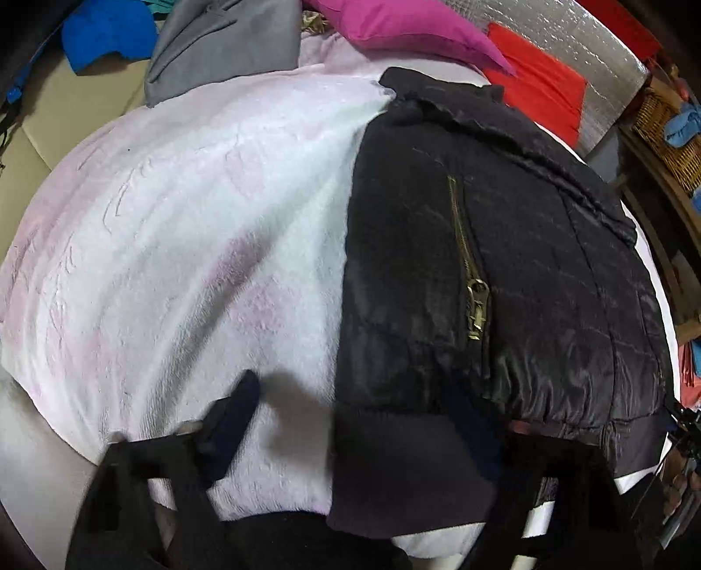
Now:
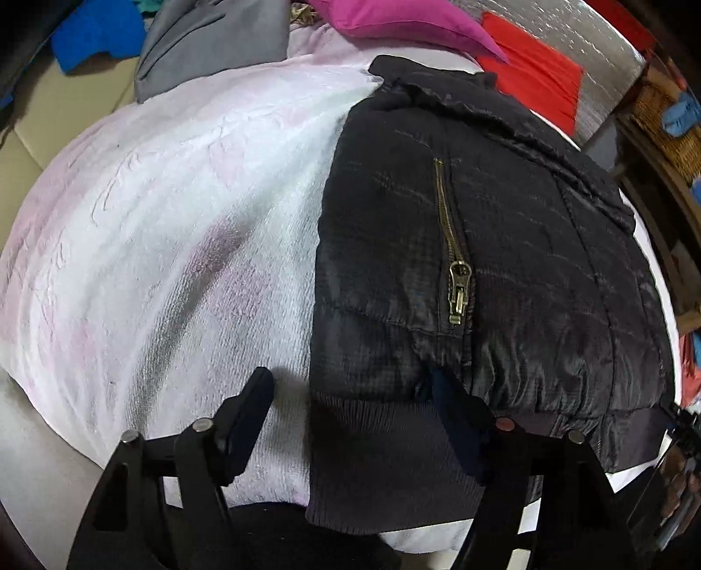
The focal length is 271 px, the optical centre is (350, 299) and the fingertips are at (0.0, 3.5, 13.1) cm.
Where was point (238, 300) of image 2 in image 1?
[261, 315]
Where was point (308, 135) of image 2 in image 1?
[325, 149]
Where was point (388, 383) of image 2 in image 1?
[411, 395]
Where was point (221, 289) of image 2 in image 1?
[244, 303]
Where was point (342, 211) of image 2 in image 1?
[366, 228]
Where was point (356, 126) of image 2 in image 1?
[374, 141]
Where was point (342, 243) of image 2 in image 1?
[369, 261]
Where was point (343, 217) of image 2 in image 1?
[367, 235]
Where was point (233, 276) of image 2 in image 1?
[255, 290]
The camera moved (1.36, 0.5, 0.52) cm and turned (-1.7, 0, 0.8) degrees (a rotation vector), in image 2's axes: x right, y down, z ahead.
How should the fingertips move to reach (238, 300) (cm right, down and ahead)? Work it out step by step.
Match in image 1: (261, 315)
Lens distortion: too large to triangulate
Estimated depth ≈ 15.3 cm
Right of the camera ≈ -6.8 cm
Down from the camera ≈ 0.1 cm
Offset = (right, down, depth) − fingertips = (-6.8, 0.1, 15.3) − (0.0, 3.5, 13.1) = (-6.8, -3.4, 2.2) cm
Between the fingers? no
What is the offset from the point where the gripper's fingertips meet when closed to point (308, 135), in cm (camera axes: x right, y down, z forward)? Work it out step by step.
Match in image 1: (325, 149)
Lens distortion: too large to triangulate
Estimated depth ≈ 22.3 cm
Right of the camera ≈ -4.1 cm
Down from the camera ≈ -15.6 cm
Offset = (right, down, depth) − fingertips = (-4.1, -15.6, 22.3) − (0.0, 3.5, 13.1) = (-4.1, -19.1, 9.2) cm
Between the fingers? no
